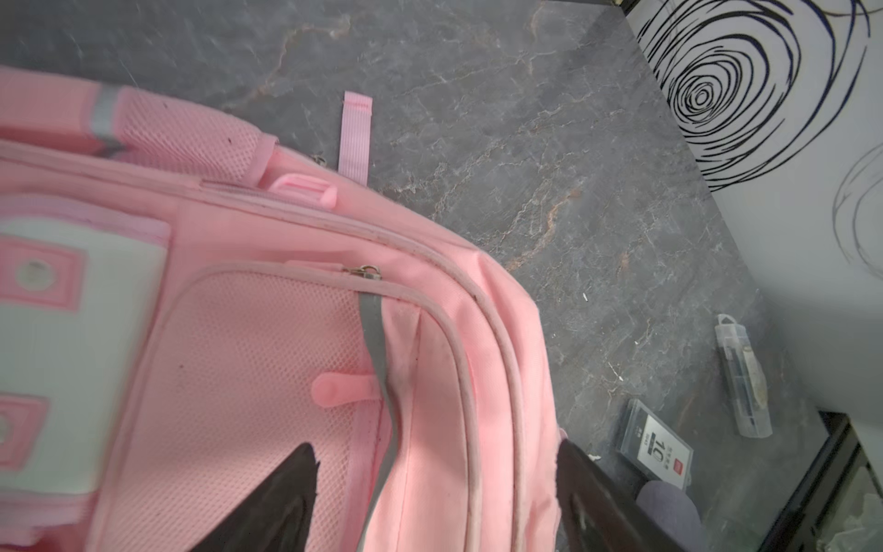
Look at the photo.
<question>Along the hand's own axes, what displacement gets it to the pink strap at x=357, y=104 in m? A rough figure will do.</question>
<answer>0.07 left, then 0.10 up, then 0.27 forward</answer>
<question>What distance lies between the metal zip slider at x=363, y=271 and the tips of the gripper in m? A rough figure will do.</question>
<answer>0.10</answer>
